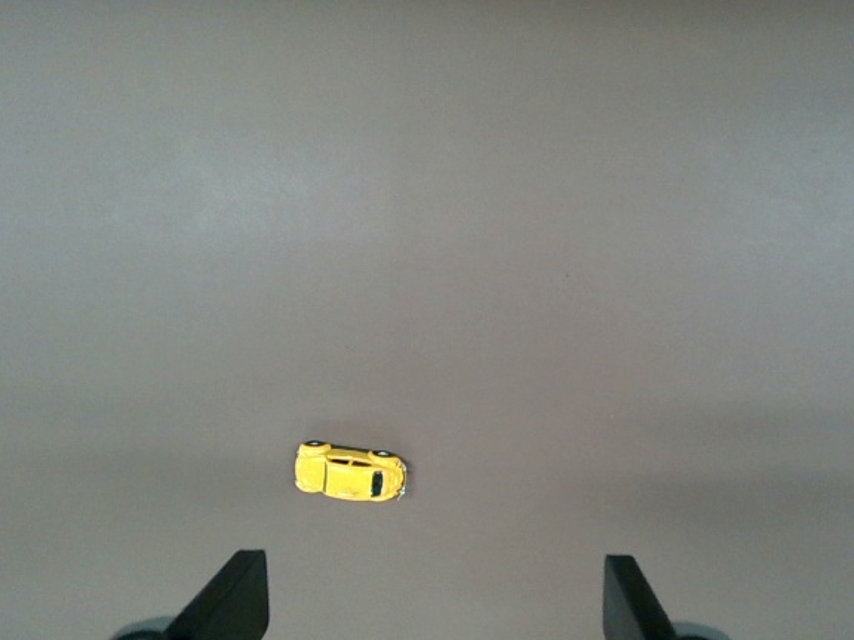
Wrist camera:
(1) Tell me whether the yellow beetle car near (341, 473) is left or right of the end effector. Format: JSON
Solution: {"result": "left"}
